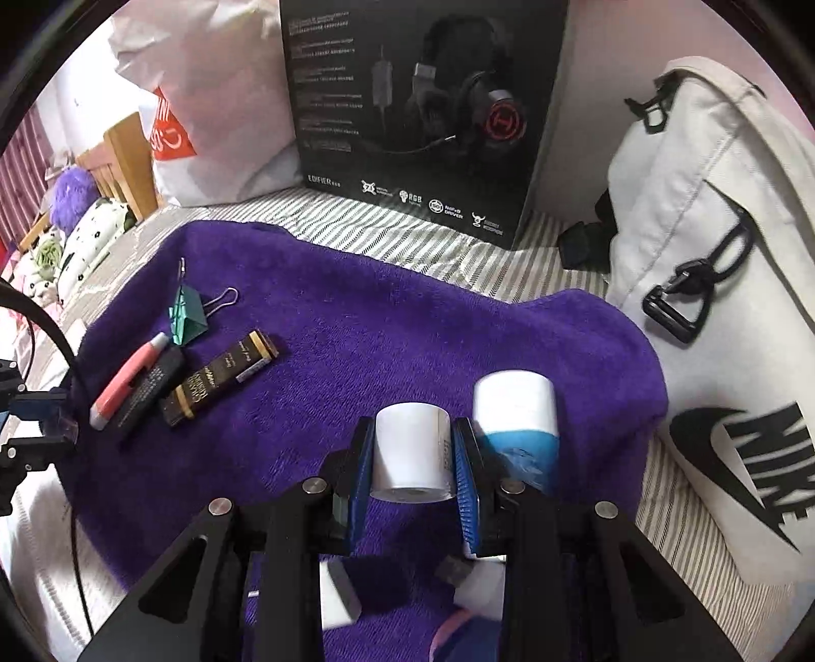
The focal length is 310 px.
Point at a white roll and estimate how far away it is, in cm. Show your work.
Pixel: (411, 449)
Endpoints: (374, 452), (451, 452)
Apparent size = 451 - 374 = 77 px
Real size ~ 2.6 cm
Depth = focal length * real size / apparent size = 310 * 2.6 / 77 = 10.5 cm
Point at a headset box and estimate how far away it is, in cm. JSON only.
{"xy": [420, 104], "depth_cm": 16.2}
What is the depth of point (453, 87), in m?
0.144
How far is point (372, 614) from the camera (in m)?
0.094
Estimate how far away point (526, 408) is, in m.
0.113
